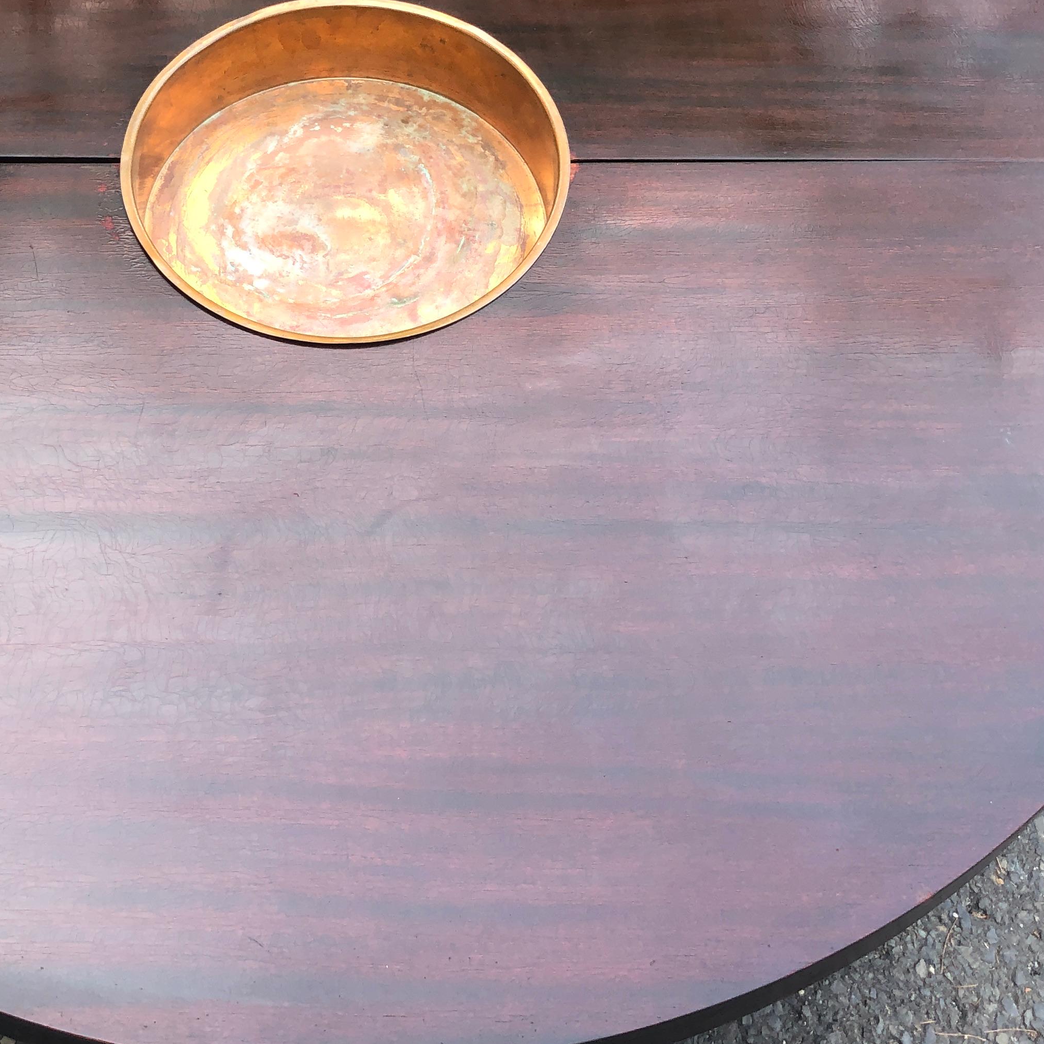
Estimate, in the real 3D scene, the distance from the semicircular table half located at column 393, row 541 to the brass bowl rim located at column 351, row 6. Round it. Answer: 0.4 m.
